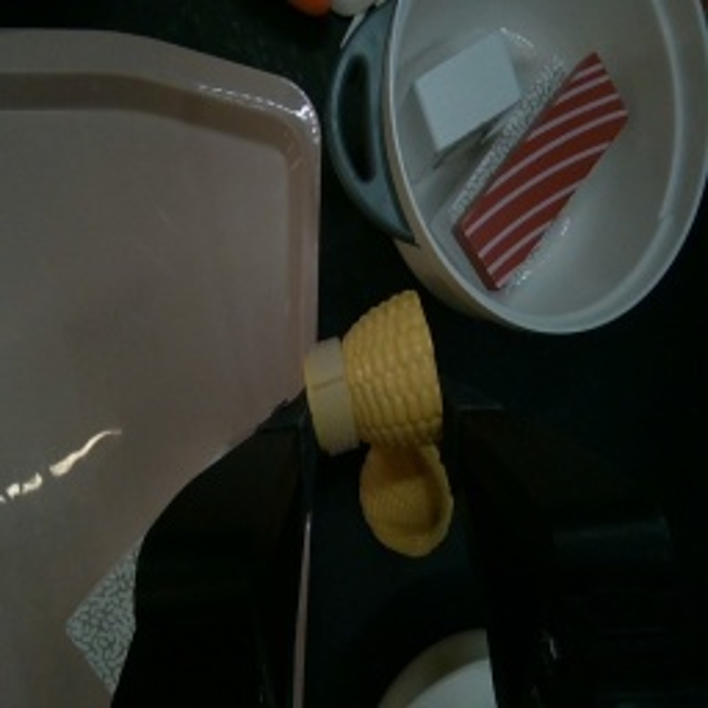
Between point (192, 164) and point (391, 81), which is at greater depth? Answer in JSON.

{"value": "point (192, 164)"}

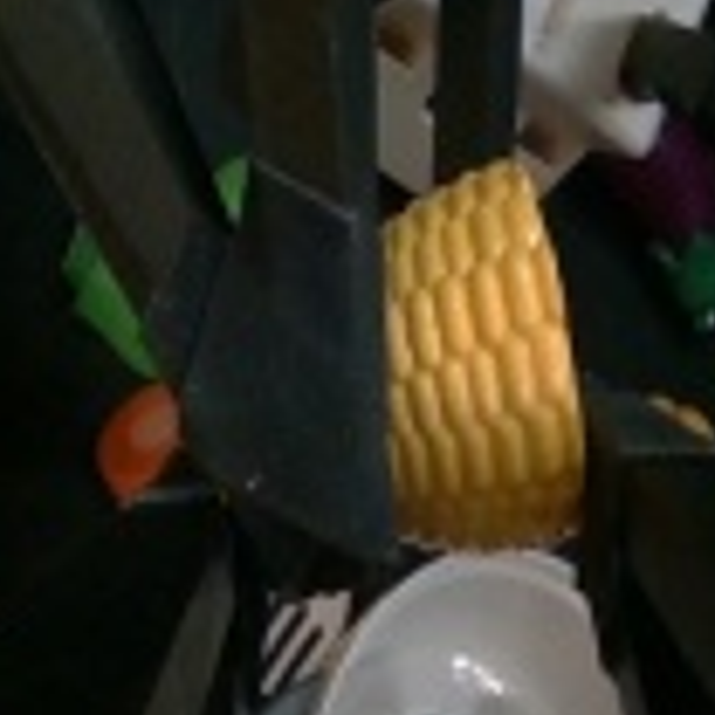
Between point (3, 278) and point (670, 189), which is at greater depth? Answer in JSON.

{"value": "point (670, 189)"}

